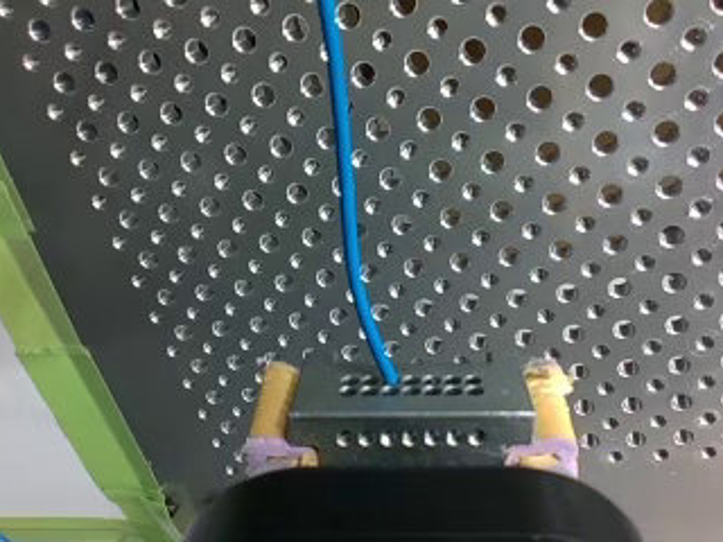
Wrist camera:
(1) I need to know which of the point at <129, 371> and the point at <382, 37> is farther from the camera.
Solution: the point at <129, 371>
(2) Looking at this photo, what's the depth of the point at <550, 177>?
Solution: 250 mm
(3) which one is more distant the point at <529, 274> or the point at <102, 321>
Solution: the point at <102, 321>
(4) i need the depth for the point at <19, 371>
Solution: 367 mm
